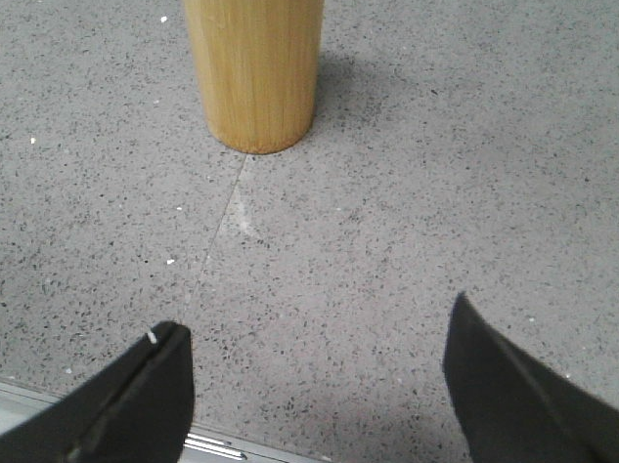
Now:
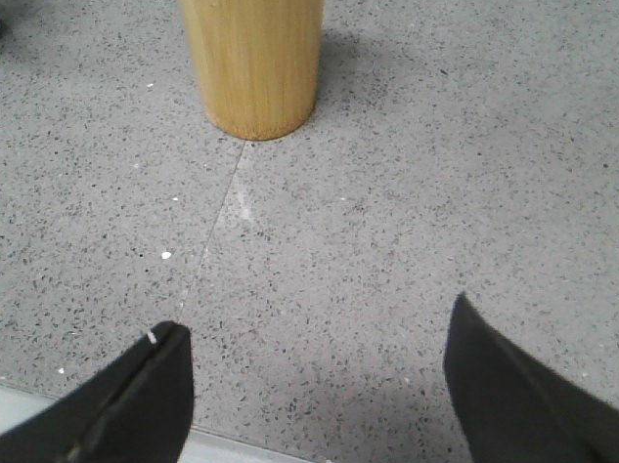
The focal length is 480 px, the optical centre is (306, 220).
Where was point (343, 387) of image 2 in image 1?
[339, 386]
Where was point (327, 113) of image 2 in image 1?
[323, 129]
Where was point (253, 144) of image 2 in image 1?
[254, 157]
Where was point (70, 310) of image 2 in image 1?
[78, 313]
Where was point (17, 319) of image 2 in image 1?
[26, 322]
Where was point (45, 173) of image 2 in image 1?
[55, 183]
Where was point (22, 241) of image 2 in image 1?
[32, 248]
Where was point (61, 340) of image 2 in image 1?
[68, 341]
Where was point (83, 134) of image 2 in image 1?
[92, 147]
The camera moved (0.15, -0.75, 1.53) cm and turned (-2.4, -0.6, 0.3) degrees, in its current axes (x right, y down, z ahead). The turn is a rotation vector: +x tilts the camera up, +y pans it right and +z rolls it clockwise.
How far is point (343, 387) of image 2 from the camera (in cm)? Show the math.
In image 1: (339, 386)
Lens distortion: small
Without the rotation = (339, 386) rotated by (2.4, 0.6, -0.3) degrees = (344, 364)
Disparity in y = 364 − 387 = -23 px
Pixels from centre = 364 − 220 = 144 px
Depth = (focal length × move down − pixels from centre × move ahead) ÷ disparity = (480 × (-0.75) − 144 × 1.53) ÷ (-23) = (-360 − 220.32) ÷ (-23) = -580.32 ÷ (-23) = 25.2 cm
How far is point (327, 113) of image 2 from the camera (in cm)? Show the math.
In image 1: (323, 129)
Lens distortion: small
Without the rotation = (323, 129) rotated by (2.4, 0.6, -0.3) degrees = (328, 108)
Disparity in y = 108 − 113 = -5 px, too small to triangulate
Depth by eye ≈ 33.7 cm
